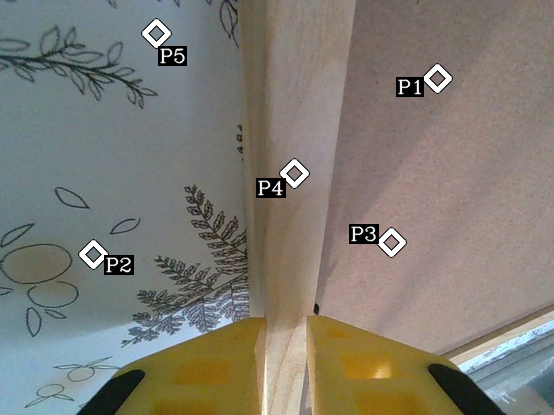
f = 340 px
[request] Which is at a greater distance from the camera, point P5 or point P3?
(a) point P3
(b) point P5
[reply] a
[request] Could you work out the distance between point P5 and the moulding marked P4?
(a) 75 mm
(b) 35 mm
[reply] b
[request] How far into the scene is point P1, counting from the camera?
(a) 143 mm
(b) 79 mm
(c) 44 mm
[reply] b
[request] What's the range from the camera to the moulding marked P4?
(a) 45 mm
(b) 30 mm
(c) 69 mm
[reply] c
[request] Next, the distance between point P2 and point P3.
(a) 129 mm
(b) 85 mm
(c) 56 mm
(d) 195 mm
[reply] b
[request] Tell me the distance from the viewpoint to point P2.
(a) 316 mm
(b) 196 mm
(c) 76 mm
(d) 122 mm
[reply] c
